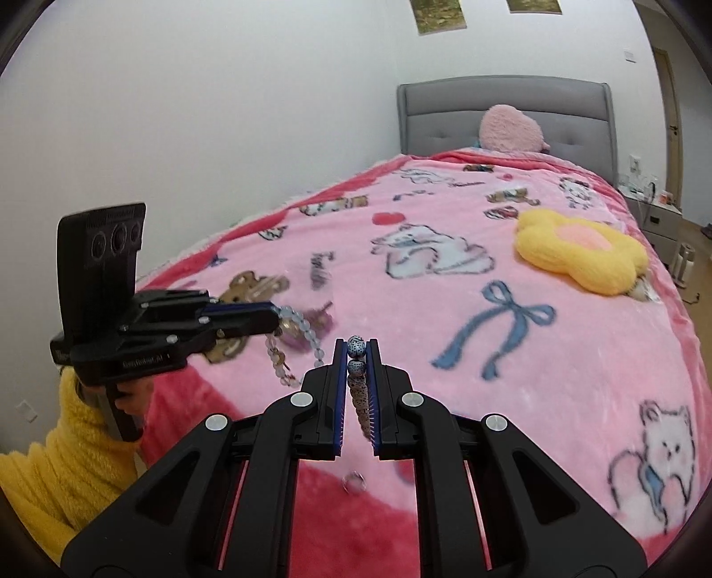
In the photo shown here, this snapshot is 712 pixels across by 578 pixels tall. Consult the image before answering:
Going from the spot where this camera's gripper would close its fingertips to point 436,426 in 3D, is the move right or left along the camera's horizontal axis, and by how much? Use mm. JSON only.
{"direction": "right", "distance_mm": 22}

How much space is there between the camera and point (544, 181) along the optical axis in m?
0.910

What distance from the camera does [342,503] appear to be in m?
0.168

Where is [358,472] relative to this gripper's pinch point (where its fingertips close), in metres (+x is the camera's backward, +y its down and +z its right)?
(-0.064, 0.128, 0.003)

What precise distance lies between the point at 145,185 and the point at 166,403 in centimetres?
84.0

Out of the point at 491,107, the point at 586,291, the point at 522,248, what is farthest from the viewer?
the point at 491,107

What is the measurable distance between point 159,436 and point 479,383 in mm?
390

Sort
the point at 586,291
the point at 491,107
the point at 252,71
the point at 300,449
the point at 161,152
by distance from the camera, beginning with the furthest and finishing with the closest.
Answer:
the point at 491,107
the point at 252,71
the point at 161,152
the point at 586,291
the point at 300,449

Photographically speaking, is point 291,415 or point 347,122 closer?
point 291,415

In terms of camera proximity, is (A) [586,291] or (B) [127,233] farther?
(A) [586,291]

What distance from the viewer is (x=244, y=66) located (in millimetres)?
866

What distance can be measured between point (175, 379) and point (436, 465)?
1.338 feet

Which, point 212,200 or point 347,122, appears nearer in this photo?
point 212,200

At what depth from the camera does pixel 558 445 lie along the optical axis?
0.157 meters

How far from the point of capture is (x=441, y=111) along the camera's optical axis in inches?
62.59

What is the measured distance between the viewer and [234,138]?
0.957 meters

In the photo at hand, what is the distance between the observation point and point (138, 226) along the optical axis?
0.162 m

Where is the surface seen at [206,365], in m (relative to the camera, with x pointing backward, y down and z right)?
(-0.340, 0.122, -0.213)

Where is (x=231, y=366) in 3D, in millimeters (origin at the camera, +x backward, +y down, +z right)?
(-332, 116, -166)

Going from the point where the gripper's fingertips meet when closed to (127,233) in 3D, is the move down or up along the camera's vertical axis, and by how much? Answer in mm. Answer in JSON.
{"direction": "up", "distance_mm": 71}

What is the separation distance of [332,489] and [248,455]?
17.3cm

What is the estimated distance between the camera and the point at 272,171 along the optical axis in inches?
44.94

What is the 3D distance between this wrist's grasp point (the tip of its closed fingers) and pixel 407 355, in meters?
0.197

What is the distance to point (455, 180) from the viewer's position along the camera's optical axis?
1065mm

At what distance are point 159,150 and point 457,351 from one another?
3.604 feet

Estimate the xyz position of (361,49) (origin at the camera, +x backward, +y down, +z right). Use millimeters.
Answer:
(-1340, -1545, 46)

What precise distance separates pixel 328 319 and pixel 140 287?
654 mm
